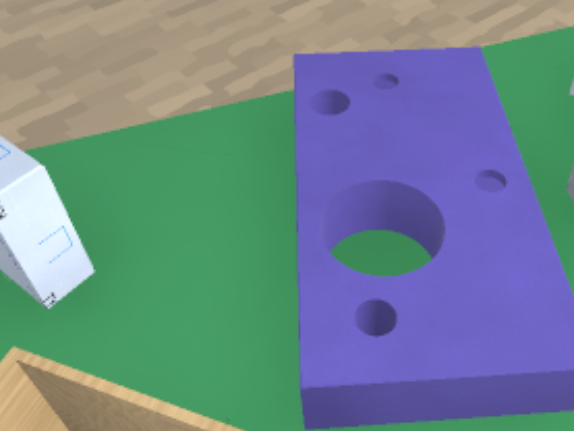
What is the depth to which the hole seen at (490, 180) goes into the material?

Around 4 millimetres

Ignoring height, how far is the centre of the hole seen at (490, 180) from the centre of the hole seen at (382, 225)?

Around 51 millimetres

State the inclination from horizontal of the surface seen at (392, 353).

Around 0 degrees

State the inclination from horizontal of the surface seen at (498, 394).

Around 90 degrees

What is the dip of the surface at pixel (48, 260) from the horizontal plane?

Around 90 degrees

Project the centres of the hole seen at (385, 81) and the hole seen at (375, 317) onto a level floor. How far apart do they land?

Around 133 millimetres

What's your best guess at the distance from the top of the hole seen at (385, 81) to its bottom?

Around 4 millimetres

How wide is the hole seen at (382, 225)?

Around 48 millimetres

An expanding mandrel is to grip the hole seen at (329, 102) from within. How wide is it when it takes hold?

Around 19 millimetres

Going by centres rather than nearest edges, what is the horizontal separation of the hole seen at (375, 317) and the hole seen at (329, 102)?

Around 117 millimetres

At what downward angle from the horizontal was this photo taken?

Around 49 degrees

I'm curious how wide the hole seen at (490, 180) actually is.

Around 13 millimetres

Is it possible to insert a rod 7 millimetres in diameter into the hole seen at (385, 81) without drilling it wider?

Yes

